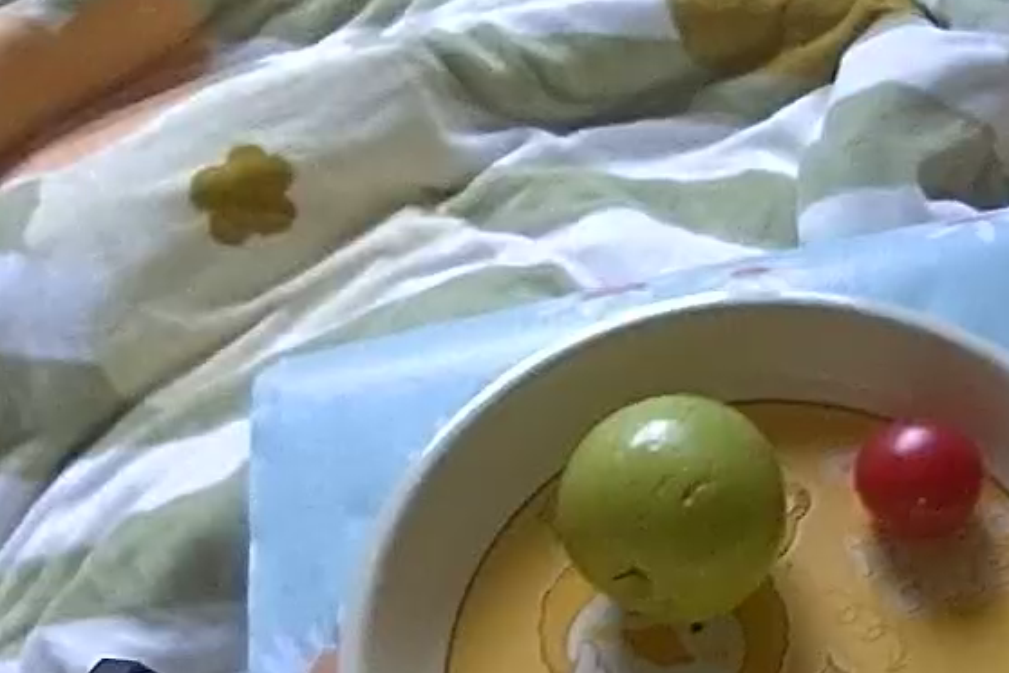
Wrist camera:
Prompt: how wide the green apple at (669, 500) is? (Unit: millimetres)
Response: Maybe 53 mm.

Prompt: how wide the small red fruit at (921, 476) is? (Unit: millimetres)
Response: Maybe 34 mm.

